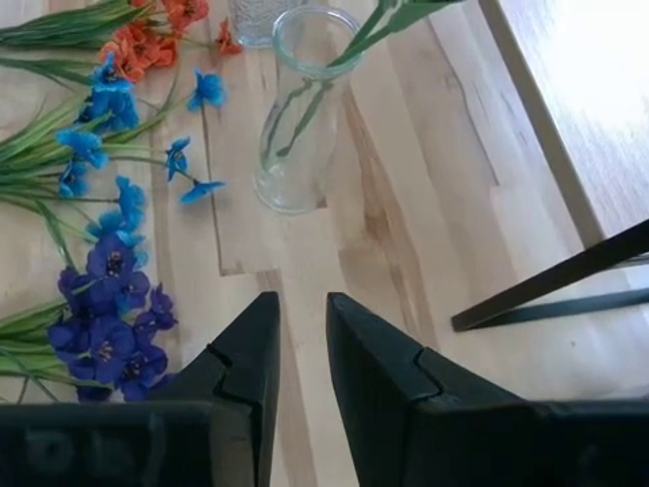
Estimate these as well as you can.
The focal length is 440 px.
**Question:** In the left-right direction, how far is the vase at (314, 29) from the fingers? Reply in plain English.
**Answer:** Lining my fingers up with the vase at (314, 29) takes a sideways move of 1.2cm to the right.

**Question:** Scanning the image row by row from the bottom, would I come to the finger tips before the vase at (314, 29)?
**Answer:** Yes.

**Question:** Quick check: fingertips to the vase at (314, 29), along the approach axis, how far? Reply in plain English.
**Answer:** The fingertips would come level with the vase at (314, 29) after a forward move of 15.4cm.

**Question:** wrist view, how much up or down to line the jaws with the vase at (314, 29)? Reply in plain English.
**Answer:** Looking through the wrist camera, the vertical separation between the gripper's forward line and the vase at (314, 29) is 7.8cm up.

